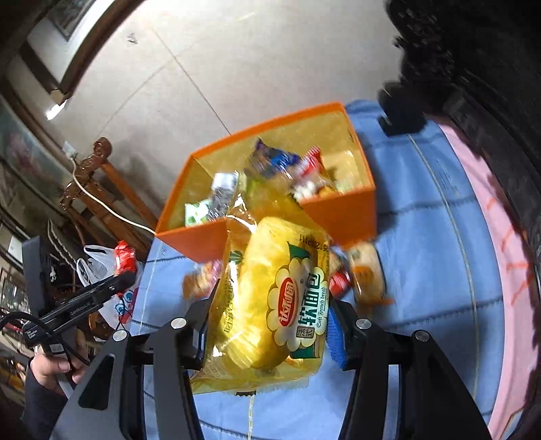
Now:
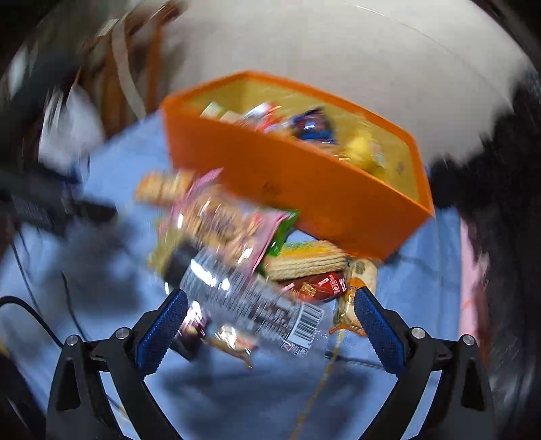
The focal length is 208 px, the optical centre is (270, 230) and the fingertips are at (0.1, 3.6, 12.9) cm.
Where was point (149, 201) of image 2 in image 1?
[196, 296]
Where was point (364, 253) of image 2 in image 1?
[356, 239]
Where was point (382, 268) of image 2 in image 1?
[380, 239]
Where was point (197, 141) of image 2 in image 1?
[197, 243]
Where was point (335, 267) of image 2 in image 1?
[336, 269]
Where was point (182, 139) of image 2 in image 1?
[186, 247]
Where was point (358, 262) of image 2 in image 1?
[352, 250]
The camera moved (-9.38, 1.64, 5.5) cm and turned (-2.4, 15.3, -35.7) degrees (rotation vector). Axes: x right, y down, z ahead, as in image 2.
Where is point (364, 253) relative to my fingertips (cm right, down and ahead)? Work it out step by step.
In image 1: (356, 239)
Lens distortion: small
Corrected for the turn = (356, 239) rotated by (2.4, -15.3, 35.7) degrees = (282, 260)
Shift in x = 282 - 364 = -82 px
Pixels from centre = 282 - 270 = 12 px
Depth = (focal length * move right - pixels from centre * move ahead) / shift = (208 * (-9.38) - 12 * 5.5) / (-82) = (-1951.04 - 66) / (-82) = -2017.04 / (-82) = 24.6 cm
Right of the camera ~ 12.0 cm
Down from the camera ~ 2.9 cm
From the fingertips = (right, down, depth) - fingertips = (12.0, 2.9, 24.6) - (0.1, 3.6, 12.9) = (11.9, -0.7, 11.7) cm
Between the fingers? no
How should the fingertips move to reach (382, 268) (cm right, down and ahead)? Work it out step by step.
In image 1: (380, 239)
Lens distortion: large, but it has little effect on this depth
Corrected for the turn = (380, 239) rotated by (2.4, -15.3, 35.7) degrees = (299, 271)
Shift in x = 299 - 382 = -83 px
Pixels from centre = 299 - 270 = 29 px
Depth = (focal length * move right - pixels from centre * move ahead) / shift = (208 * (-9.38) - 29 * 5.5) / (-83) = (-1951.04 - 159.5) / (-83) = -2110.54 / (-83) = 25.4 cm
Right of the camera ~ 15.3 cm
Down from the camera ~ 5.2 cm
From the fingertips = (right, down, depth) - fingertips = (15.3, 5.2, 25.4) - (0.1, 3.6, 12.9) = (15.2, 1.6, 12.5) cm
Between the fingers? no
